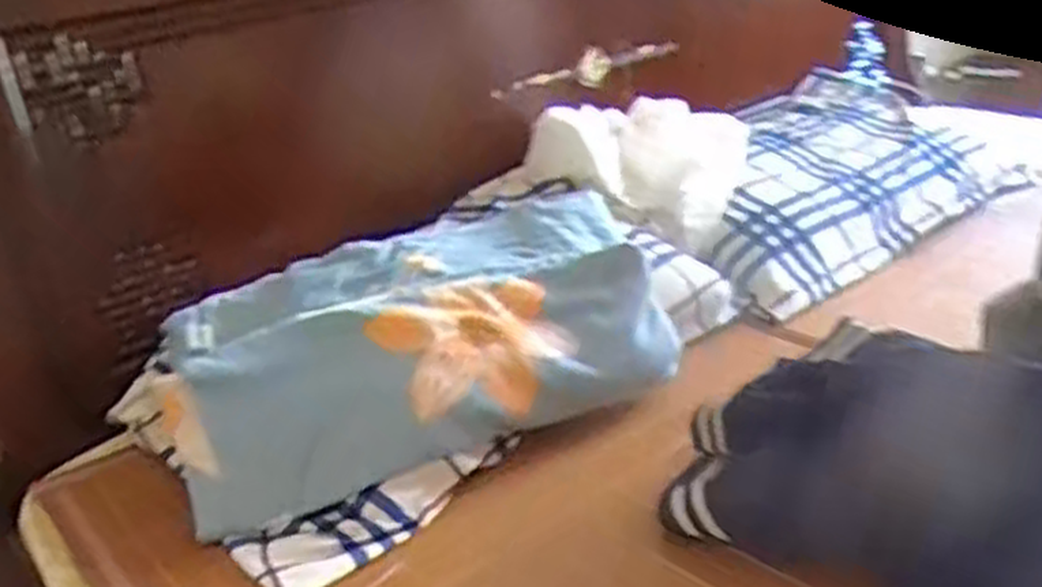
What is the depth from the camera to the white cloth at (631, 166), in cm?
126.2
